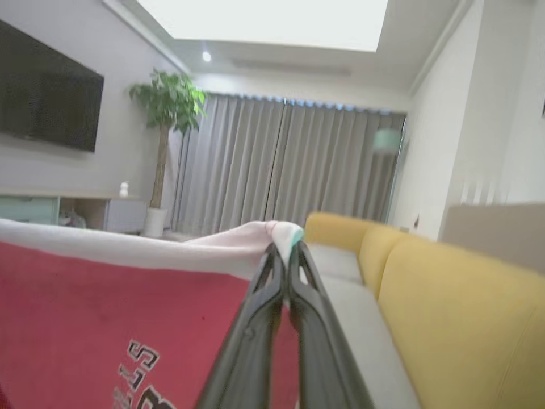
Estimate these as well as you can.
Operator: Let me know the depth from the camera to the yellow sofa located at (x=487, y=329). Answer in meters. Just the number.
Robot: 0.490
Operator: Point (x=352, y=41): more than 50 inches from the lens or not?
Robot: yes
